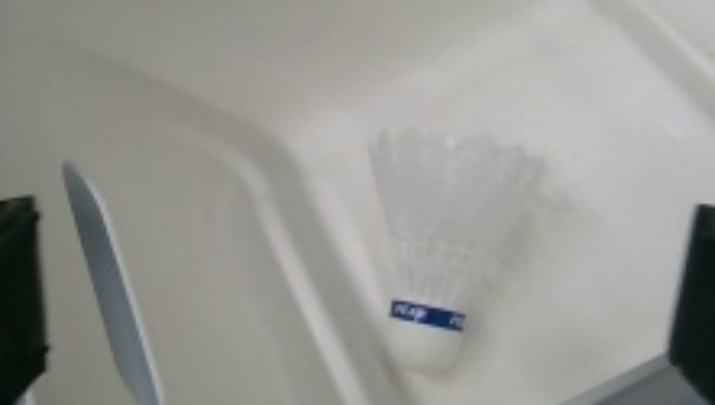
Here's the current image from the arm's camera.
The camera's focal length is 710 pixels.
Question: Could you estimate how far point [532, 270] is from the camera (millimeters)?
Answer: 272 millimeters.

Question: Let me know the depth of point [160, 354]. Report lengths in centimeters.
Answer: 20 centimeters.

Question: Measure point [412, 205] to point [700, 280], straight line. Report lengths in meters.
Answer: 0.19 meters.

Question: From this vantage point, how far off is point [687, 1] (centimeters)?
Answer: 30 centimeters.

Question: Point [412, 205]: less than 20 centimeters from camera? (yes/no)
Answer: No.

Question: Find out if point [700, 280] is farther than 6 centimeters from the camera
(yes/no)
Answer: Yes.

